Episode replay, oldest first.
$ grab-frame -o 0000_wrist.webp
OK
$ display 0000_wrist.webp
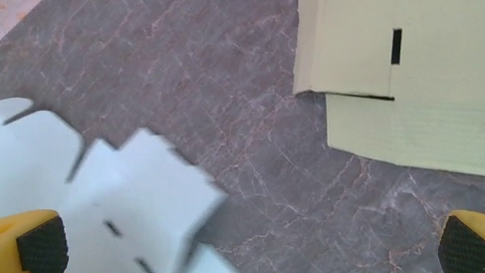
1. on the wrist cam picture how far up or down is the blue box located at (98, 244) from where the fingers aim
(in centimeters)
18.8 cm down.
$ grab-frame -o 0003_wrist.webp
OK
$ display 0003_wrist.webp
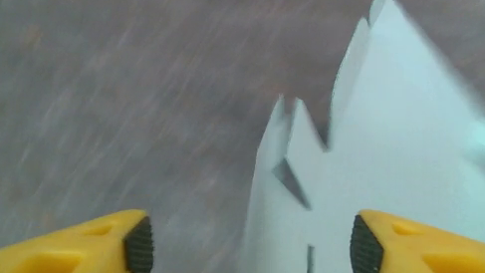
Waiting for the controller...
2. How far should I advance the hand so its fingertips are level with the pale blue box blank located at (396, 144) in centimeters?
~20.6 cm.
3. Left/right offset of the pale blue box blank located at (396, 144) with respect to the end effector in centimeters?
12.4 cm right.
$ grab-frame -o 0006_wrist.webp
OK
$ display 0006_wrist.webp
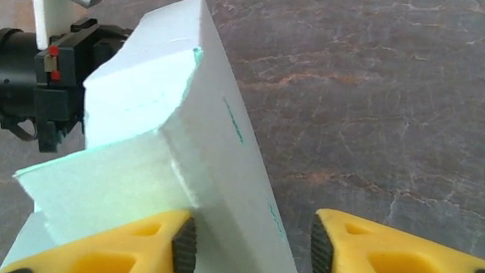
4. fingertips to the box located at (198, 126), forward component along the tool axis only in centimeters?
~1.5 cm.
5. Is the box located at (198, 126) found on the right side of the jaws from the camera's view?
No.
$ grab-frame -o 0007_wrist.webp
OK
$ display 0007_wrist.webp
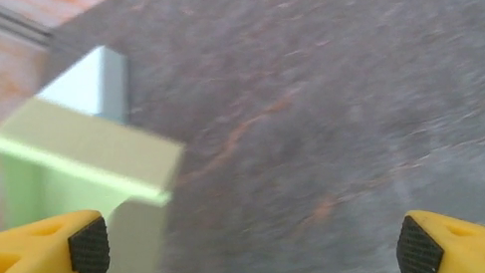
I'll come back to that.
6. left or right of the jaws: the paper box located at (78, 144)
Left.
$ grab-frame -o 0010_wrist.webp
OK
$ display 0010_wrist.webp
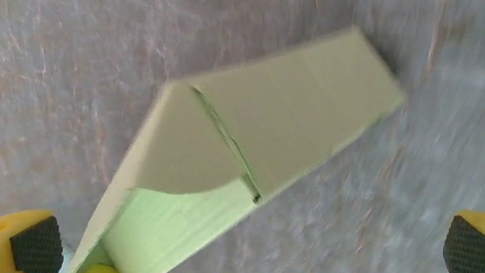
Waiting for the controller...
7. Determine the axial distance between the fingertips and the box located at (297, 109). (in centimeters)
~4.8 cm.
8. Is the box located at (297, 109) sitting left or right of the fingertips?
Right.
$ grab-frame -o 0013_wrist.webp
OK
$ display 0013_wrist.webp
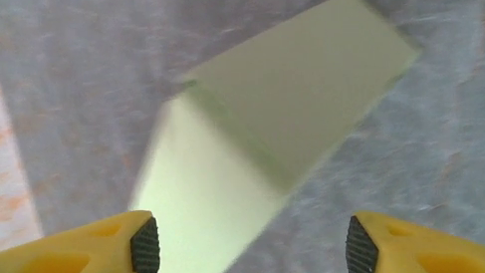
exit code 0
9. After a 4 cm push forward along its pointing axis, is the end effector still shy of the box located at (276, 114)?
No.
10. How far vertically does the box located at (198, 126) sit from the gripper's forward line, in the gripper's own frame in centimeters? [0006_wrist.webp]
1.9 cm up.
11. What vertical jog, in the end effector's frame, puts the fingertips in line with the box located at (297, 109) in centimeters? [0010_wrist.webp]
0.5 cm up.
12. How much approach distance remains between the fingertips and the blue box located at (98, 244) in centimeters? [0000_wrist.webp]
~16.0 cm.
